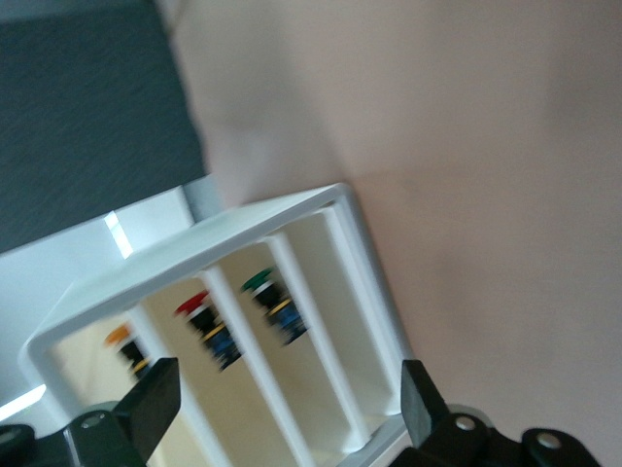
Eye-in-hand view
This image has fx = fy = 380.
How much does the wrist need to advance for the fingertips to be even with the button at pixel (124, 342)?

In the pointing direction, the distance still to close between the jaws and the button at pixel (124, 342) is 17.4 centimetres.

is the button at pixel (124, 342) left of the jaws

Yes

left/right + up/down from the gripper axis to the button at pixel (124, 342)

To center the button at pixel (124, 342) on the tool axis, the gripper moves 16.3 centimetres left and 4.9 centimetres down.

